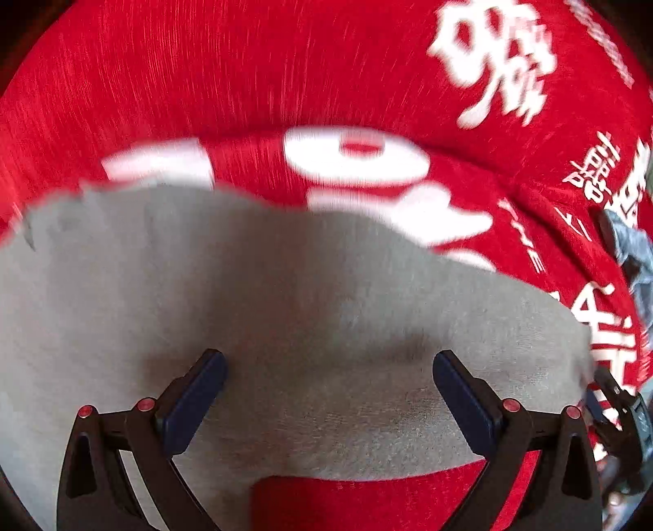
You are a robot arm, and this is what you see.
The small cloth near x=285, y=306 and the printed blanket near x=203, y=82 sit about seventeen centimetres from each other.
The distance from the camera to the printed blanket near x=203, y=82 is twelve centimetres.
The distance from the camera to point x=221, y=139 is seventeen centimetres.
Seen from the camera, the small cloth near x=285, y=306 lies at a depth of twelve centimetres.
Point x=203, y=456 lies at a distance from point x=342, y=66 of about twenty-four centimetres.
